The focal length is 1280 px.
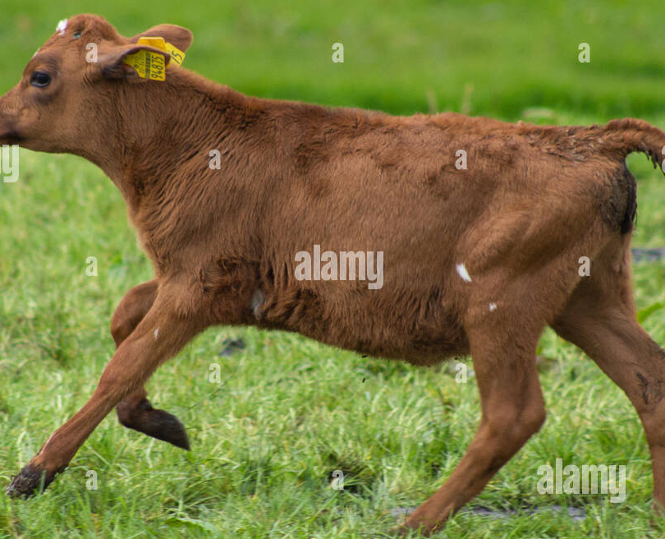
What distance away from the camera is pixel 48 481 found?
4692 millimetres

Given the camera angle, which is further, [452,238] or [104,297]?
[104,297]

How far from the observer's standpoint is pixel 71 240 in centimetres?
752

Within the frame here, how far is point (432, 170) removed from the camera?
4780mm

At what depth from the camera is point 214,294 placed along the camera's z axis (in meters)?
4.85

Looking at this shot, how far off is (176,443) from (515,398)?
4.51 ft

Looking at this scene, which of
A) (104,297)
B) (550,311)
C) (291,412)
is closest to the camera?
(550,311)

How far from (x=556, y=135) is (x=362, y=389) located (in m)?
1.75

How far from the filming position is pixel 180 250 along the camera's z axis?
4.94 meters

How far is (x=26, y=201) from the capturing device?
8.07 metres

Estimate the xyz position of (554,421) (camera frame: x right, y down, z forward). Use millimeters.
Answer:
(991, 676, 5705)

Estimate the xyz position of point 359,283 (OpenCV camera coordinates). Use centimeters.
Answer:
(10, 5, 477)

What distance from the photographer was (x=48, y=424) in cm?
538

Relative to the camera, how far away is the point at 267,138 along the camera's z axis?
16.6ft

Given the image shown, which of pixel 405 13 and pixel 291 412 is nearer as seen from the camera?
pixel 291 412

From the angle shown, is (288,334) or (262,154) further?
(288,334)

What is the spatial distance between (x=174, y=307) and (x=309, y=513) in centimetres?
93

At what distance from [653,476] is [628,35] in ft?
35.2

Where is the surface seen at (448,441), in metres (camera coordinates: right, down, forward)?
(0.50, 0.74, 5.50)

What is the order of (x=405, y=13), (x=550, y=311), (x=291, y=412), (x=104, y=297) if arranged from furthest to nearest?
(x=405, y=13) > (x=104, y=297) > (x=291, y=412) > (x=550, y=311)

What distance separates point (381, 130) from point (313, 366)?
1.64 meters

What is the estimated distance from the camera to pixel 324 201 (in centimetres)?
486

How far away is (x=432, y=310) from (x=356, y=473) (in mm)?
911
